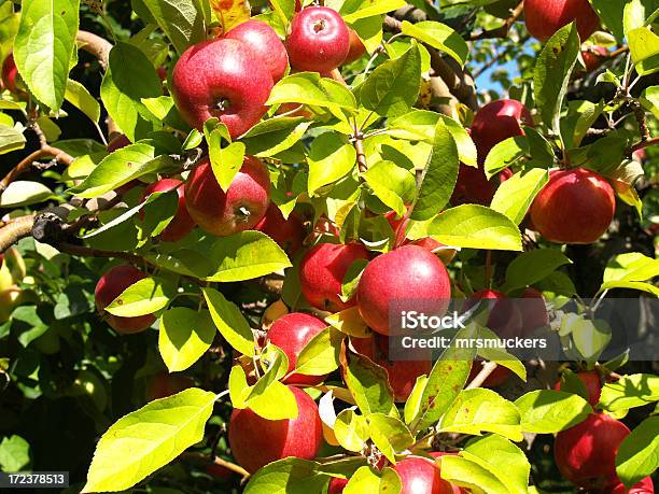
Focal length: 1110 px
Let's figure out how wide the ripe apple at (222, 85) is. [m] A rough figure will do.
0.07

the depth at the ripe apple at (222, 85) in m? A rough figure will do.
0.76

i need the depth for the green leaf at (556, 73)
[m] A rough figure will do.
0.94

